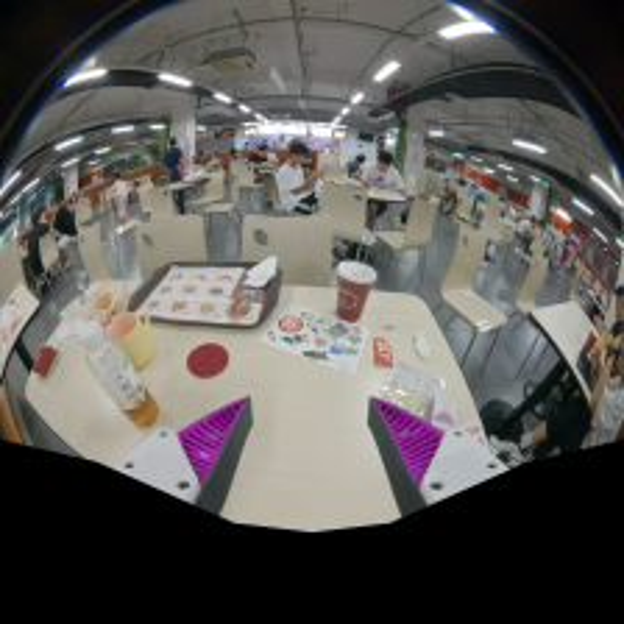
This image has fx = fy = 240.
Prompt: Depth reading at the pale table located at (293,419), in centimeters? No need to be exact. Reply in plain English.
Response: The camera sees the pale table located at (293,419) at a depth of 37 cm.

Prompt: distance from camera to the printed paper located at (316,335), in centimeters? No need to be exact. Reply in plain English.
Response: The z-distance from the camera to the printed paper located at (316,335) is 54 cm.

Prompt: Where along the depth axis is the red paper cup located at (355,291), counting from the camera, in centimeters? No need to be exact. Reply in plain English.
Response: Looking through the camera, the red paper cup located at (355,291) is about 53 cm away.

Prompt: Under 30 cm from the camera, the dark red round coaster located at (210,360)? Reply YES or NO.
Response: NO.

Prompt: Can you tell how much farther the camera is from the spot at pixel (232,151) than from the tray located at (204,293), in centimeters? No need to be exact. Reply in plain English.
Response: From the viewpoint, the spot at pixel (232,151) is farther than the tray located at (204,293) by approximately 423 cm.

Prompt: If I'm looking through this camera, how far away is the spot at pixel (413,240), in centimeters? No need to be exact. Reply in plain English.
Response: From the lens, the spot at pixel (413,240) is about 184 cm away.

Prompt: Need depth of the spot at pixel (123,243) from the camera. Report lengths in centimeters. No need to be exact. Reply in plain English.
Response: The camera sees the spot at pixel (123,243) at a depth of 310 cm.

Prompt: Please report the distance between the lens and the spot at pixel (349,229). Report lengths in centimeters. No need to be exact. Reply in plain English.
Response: From the look of it, the spot at pixel (349,229) is 182 cm from the camera.

